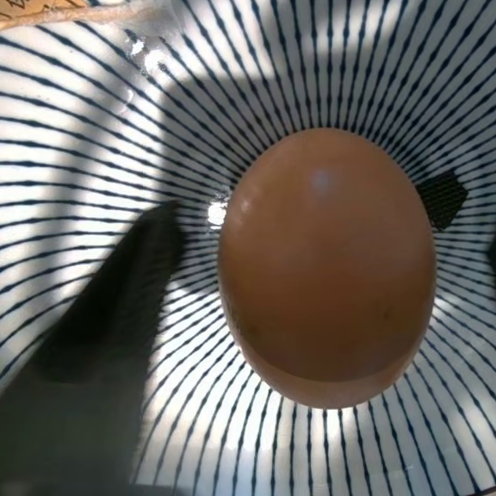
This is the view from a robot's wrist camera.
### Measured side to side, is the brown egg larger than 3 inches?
Nope

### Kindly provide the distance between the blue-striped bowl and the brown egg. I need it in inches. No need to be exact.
3 inches

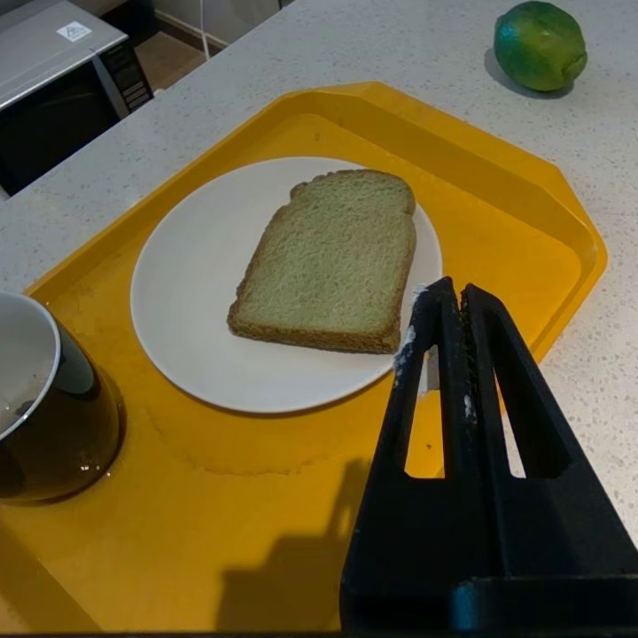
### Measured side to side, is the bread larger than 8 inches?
Nope

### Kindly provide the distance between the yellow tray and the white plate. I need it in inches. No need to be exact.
10 inches

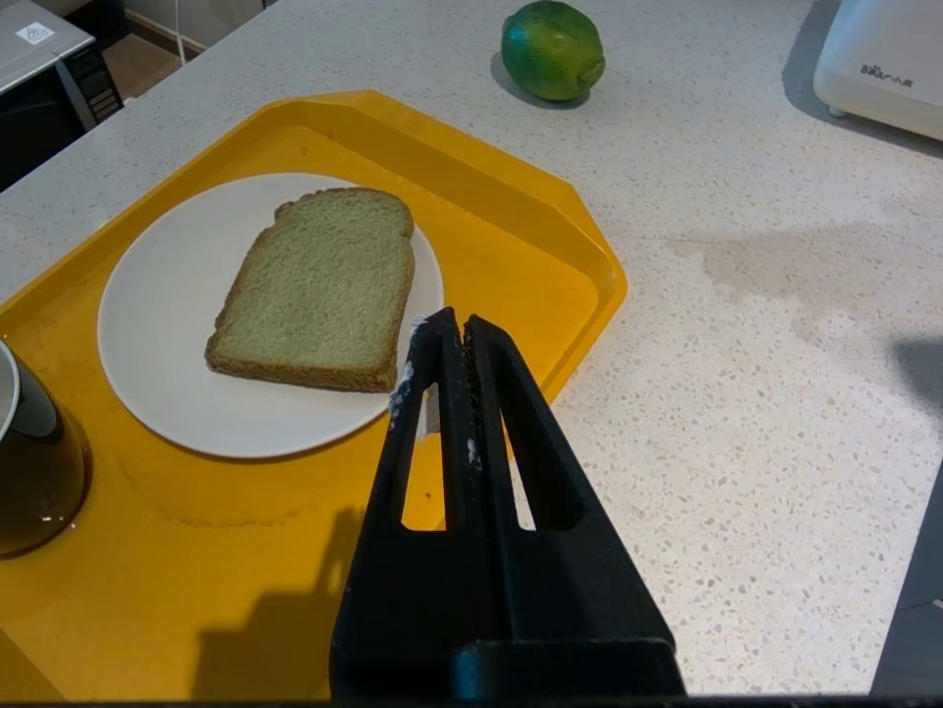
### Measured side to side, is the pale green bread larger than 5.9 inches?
Nope

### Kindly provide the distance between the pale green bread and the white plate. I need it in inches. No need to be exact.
4 inches

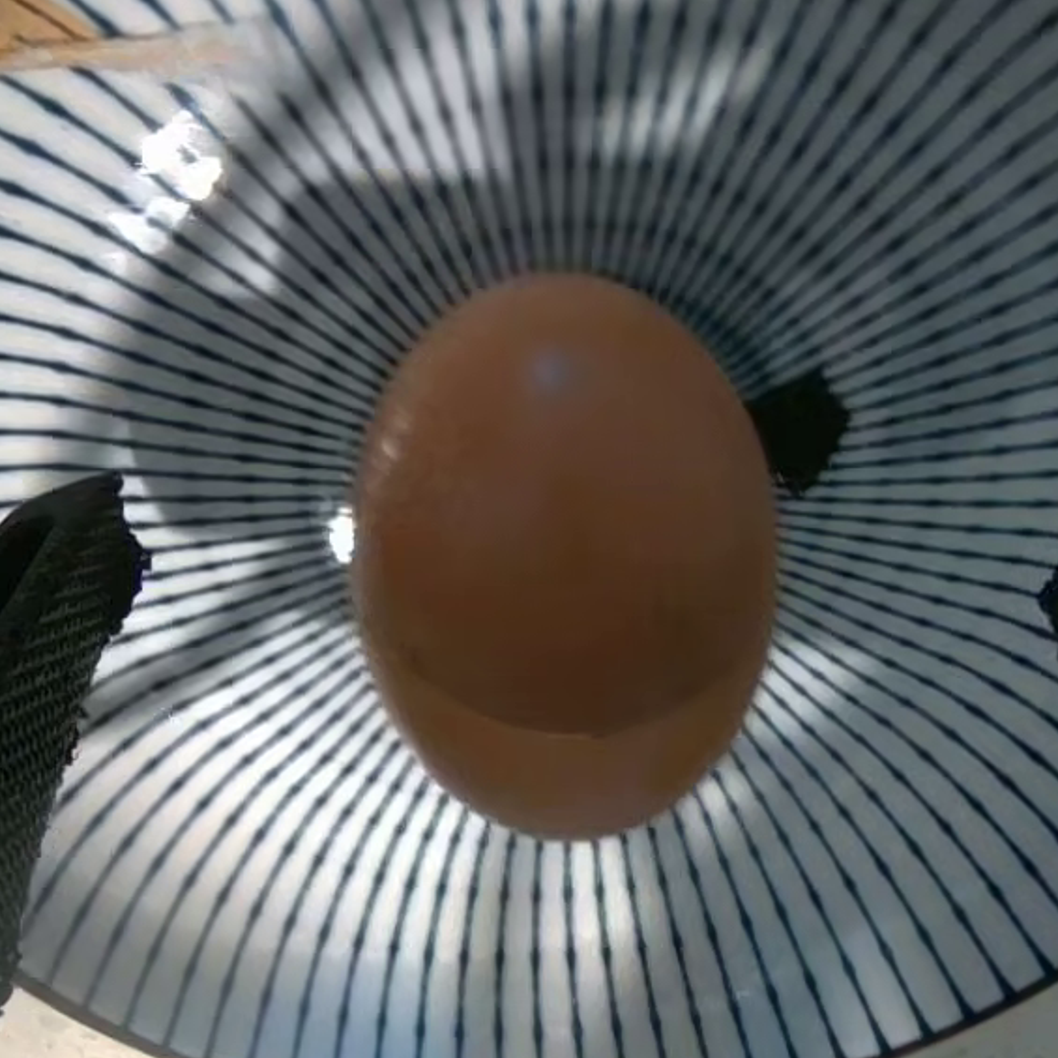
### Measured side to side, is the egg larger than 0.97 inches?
Yep

